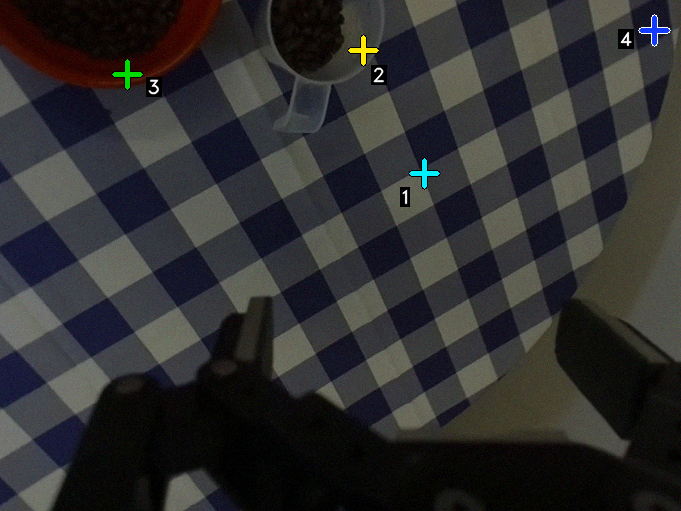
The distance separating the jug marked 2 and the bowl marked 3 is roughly 0.17m.
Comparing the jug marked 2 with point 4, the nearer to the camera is the jug marked 2.
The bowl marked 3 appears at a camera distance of 0.35m.
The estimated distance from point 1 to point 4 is 0.28m.
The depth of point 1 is 0.51m.
